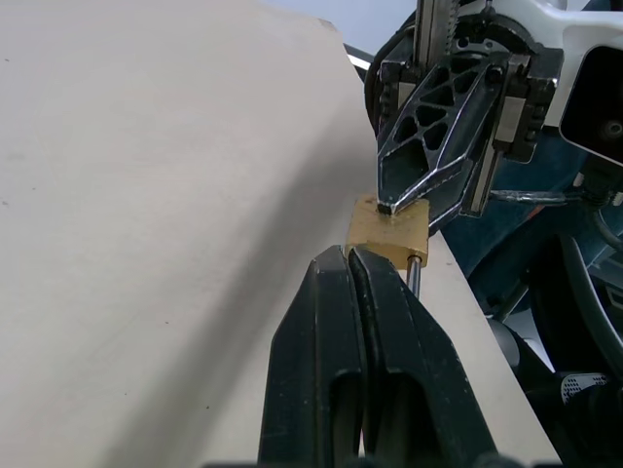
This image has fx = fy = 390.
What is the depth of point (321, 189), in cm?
30.6
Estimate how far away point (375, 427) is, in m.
0.07
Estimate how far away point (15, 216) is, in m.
0.20
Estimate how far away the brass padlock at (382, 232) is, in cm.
10.7
